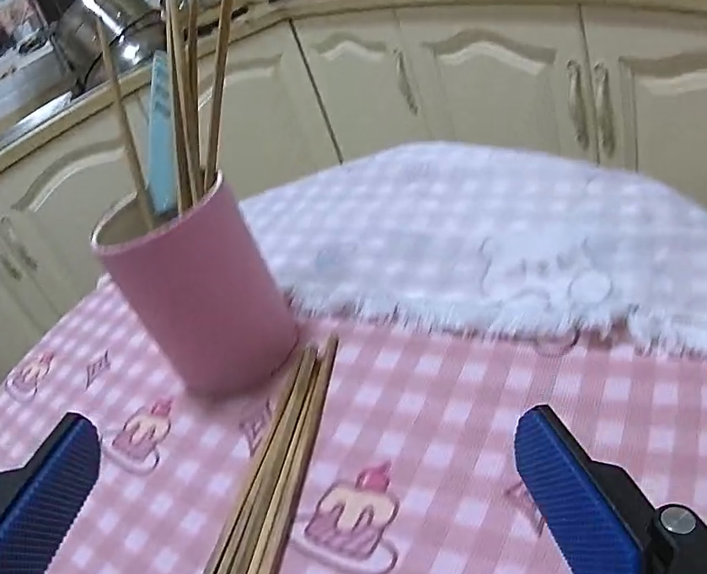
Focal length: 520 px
**Find a pink cup and give the pixel.**
x=203, y=296

**How far apart are the surface at x=518, y=539 and the surface at x=3, y=569 in real space, point to point (cm)? Leave out the unit.**
18

**Give me the range from the camera to the surface at x=656, y=432. [cm] Leave out the unit.**
20

